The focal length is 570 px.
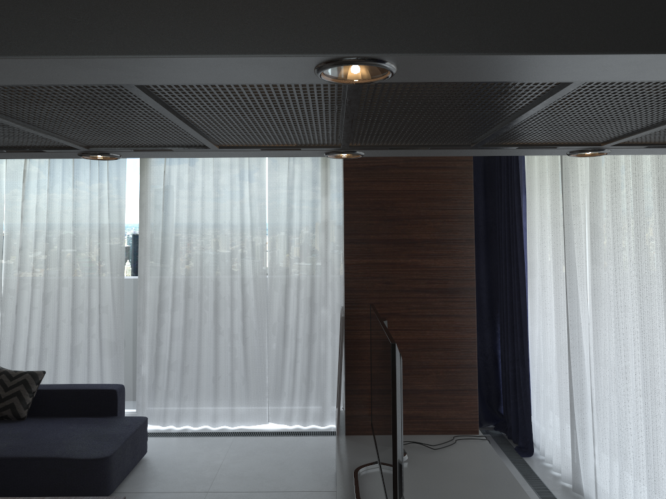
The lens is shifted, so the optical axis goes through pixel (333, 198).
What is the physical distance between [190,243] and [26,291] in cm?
157

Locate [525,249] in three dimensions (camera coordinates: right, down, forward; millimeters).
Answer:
(1692, 454, 5057)

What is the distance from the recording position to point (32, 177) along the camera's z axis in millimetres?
5263

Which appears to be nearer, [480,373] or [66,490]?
[66,490]

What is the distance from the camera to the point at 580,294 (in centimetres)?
363

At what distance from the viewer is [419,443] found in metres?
3.20

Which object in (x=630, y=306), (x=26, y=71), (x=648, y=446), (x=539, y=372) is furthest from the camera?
(x=539, y=372)

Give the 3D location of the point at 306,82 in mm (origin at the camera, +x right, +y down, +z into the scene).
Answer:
(-19, -81, 400)

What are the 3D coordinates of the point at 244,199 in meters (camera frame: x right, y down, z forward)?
(-0.79, 0.01, 5.17)

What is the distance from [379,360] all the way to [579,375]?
1689mm

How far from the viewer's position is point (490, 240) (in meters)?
5.17

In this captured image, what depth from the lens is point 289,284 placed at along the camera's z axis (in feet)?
16.7

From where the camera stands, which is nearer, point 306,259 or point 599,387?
point 599,387

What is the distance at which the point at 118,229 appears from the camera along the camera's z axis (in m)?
5.22

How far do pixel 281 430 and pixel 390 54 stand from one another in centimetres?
512

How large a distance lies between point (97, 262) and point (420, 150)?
16.7 feet

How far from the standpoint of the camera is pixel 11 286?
5.21 metres

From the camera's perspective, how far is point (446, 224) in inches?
137

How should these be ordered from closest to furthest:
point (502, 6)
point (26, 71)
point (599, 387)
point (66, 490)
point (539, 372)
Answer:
point (502, 6), point (26, 71), point (599, 387), point (66, 490), point (539, 372)

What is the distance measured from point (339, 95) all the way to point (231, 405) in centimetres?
506

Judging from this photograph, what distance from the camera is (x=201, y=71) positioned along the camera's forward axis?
1.22 ft

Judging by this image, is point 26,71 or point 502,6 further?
point 26,71

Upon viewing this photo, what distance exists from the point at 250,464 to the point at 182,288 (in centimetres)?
166
